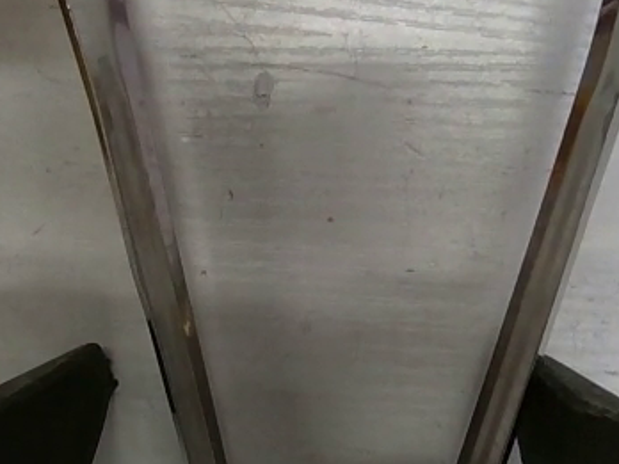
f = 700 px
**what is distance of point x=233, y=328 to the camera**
Roughly 15 cm

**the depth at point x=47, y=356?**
Roughly 15 cm

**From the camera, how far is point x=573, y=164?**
Roughly 14 cm

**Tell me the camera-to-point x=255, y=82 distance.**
Roughly 14 cm

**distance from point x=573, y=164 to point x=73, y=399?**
Roughly 11 cm

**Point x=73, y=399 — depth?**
Roughly 13 cm

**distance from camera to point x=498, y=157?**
Roughly 14 cm

